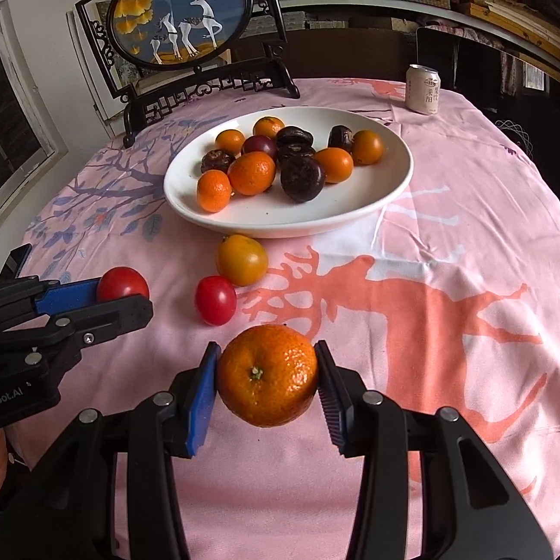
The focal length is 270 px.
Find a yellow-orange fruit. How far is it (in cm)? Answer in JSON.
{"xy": [242, 260], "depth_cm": 17.5}
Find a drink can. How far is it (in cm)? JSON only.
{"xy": [423, 89], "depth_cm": 30.5}
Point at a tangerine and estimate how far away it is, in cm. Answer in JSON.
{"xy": [266, 374], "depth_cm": 9.5}
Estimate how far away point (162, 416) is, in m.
0.069
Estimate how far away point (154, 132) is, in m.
0.466
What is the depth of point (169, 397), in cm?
7.7
